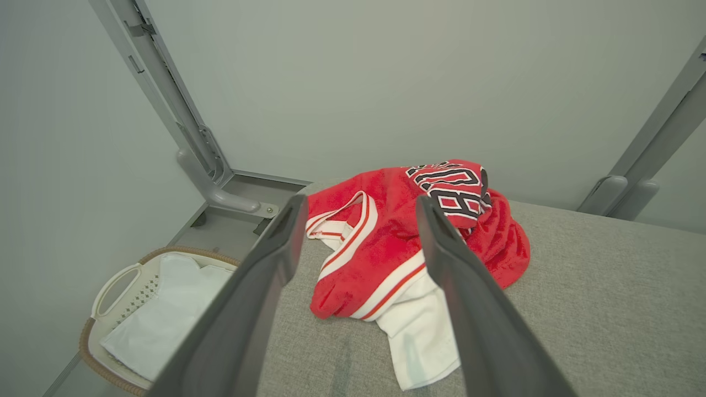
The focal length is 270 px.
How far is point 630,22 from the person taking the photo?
341mm

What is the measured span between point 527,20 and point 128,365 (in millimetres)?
849

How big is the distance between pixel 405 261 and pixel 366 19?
41.3 cm

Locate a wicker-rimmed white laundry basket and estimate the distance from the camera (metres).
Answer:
[105,298], 0.492 metres

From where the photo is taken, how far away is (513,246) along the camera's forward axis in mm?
246

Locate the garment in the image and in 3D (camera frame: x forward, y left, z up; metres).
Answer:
(385, 248), at (0.229, -0.028, -0.050)

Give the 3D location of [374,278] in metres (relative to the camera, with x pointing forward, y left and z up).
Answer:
(0.212, -0.018, -0.071)

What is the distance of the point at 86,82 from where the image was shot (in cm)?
43.2

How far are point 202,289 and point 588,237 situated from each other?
2.107 feet

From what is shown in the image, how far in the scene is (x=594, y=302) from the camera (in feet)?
0.703

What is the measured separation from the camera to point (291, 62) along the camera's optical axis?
544 mm

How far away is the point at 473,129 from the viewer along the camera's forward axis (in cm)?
52.5

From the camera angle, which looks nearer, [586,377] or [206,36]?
[586,377]

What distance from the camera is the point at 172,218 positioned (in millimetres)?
635

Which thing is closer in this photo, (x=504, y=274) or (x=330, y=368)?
(x=330, y=368)

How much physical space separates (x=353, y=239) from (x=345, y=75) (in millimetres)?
393

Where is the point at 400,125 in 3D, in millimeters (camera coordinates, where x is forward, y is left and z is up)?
(569, -101, 136)

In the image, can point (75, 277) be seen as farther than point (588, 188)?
No

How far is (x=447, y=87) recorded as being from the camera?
1.591 feet
